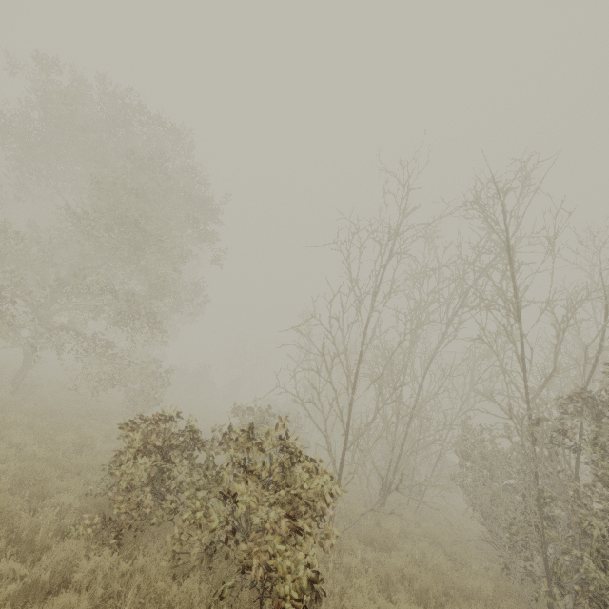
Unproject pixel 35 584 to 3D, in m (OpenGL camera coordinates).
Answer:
(-3.47, -3.62, -3.94)

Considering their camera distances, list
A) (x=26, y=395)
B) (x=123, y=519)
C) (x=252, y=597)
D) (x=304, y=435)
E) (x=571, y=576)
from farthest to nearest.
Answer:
(x=304, y=435) > (x=26, y=395) > (x=571, y=576) > (x=123, y=519) > (x=252, y=597)

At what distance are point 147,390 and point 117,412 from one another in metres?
1.57

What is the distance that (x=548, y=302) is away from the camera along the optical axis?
652cm

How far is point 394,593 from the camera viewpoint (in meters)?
6.15

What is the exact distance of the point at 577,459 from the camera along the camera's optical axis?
7.06 metres

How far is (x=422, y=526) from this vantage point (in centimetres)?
1140

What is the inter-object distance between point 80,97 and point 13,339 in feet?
36.2

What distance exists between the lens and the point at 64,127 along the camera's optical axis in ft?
46.5

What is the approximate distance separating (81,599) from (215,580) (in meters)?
2.06

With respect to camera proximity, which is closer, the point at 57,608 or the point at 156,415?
the point at 57,608

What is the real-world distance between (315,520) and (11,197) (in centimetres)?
2994

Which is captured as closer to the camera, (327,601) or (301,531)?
(301,531)

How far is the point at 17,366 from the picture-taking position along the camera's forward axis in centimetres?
1814

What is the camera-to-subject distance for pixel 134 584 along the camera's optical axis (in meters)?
4.14

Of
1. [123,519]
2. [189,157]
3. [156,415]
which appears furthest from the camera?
[189,157]

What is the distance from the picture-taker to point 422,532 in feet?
36.0

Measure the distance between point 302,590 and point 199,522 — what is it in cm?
185

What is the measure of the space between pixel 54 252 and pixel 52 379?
7669mm

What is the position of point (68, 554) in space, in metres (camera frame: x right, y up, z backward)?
(-3.28, -3.47, -4.23)

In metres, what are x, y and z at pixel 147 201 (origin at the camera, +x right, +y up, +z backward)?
(-6.09, 4.02, -11.84)

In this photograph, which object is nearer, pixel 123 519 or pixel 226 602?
pixel 226 602

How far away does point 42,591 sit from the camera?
395cm
